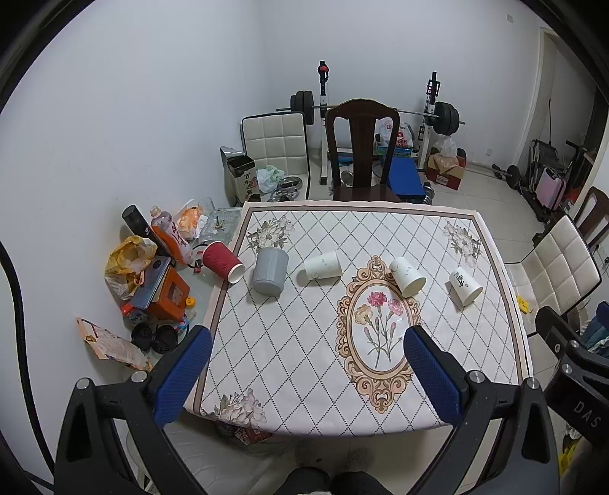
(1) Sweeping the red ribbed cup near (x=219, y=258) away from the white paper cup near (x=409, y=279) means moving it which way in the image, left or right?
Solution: left
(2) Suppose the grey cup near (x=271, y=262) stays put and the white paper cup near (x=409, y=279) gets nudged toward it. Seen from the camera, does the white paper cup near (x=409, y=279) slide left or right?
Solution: left
